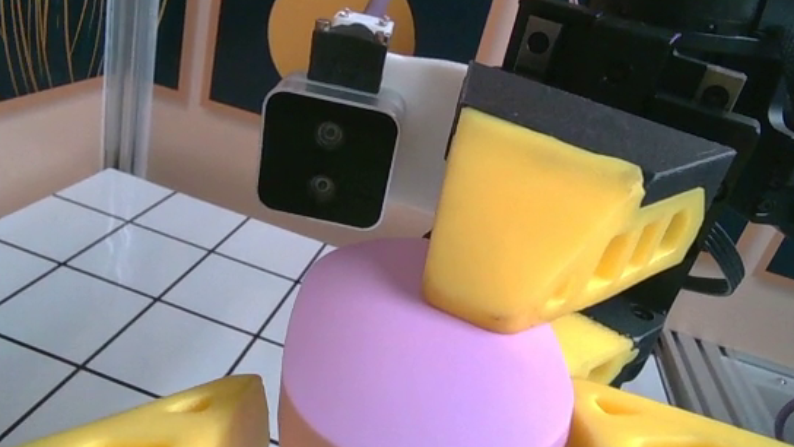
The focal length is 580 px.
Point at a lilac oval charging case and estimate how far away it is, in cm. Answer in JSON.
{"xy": [425, 421], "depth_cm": 6.7}
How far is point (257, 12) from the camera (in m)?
0.679
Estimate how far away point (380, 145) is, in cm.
17.1
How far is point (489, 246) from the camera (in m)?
0.090
